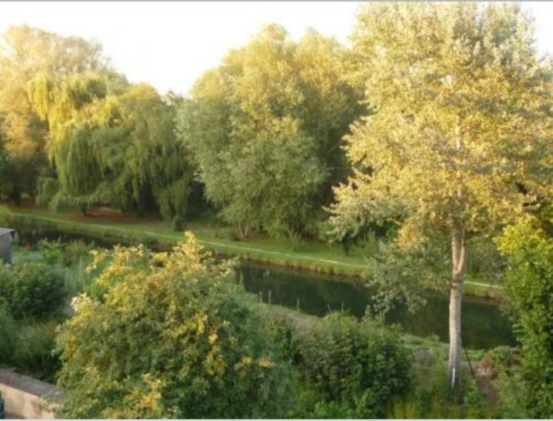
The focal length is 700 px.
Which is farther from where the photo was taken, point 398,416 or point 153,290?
point 398,416

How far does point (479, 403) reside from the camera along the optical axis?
1135cm

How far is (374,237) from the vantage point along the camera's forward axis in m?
27.6

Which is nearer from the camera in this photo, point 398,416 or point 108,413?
point 108,413

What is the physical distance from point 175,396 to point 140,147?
26199 millimetres

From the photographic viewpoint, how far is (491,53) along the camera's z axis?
1205 centimetres

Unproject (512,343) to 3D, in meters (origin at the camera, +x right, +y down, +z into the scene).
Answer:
(6.03, 3.41, 17.94)

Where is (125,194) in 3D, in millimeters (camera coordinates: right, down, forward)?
(-7385, -764, 34219)

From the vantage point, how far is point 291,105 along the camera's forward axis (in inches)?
1093

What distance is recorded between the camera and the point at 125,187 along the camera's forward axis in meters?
34.3

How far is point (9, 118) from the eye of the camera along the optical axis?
3781cm

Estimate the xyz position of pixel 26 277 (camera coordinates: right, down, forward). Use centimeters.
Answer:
(-545, 146, 1523)

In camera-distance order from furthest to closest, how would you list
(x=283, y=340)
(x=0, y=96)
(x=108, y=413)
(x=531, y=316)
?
(x=0, y=96), (x=283, y=340), (x=531, y=316), (x=108, y=413)

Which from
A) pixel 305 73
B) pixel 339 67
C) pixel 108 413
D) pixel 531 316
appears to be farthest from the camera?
pixel 305 73

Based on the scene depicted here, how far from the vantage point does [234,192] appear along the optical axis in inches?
1164

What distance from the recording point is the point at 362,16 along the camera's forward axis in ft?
48.3

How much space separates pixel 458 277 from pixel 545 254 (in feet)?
9.53

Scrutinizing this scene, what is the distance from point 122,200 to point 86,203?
6.43 feet

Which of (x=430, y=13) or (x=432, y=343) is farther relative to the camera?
(x=432, y=343)

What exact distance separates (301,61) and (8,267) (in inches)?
645

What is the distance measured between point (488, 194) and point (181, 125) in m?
19.9

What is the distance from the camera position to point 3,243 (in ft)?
67.3

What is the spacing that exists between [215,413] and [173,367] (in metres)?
0.72
